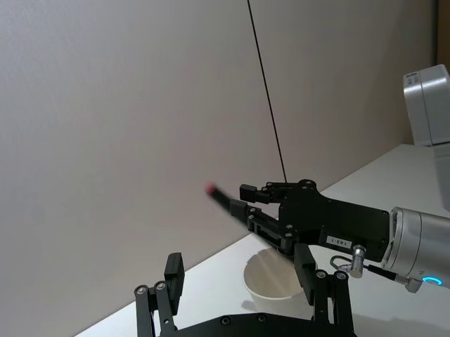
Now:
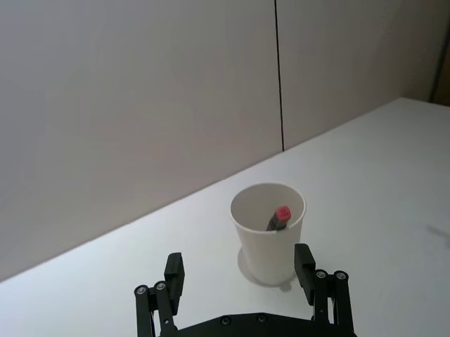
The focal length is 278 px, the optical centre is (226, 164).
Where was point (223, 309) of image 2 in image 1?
out of view
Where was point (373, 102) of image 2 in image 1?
[372, 151]
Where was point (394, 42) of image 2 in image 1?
[384, 95]
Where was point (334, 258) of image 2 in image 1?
hidden
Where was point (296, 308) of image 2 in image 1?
out of view
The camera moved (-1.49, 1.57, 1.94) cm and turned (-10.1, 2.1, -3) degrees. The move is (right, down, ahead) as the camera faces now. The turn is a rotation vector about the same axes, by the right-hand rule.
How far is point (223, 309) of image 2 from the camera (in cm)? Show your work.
In image 1: out of view, so can't triangulate
Estimated depth ≈ 33.6 cm
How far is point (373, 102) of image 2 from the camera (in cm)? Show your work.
In image 1: (372, 151)
Lens distortion: small
With the camera's turn undone = (372, 151) rotated by (10.1, -2.1, 3) degrees = (364, 109)
Parallax in x = 364 - 373 = -9 px, too small to triangulate
Estimated depth ≈ 71.5 cm
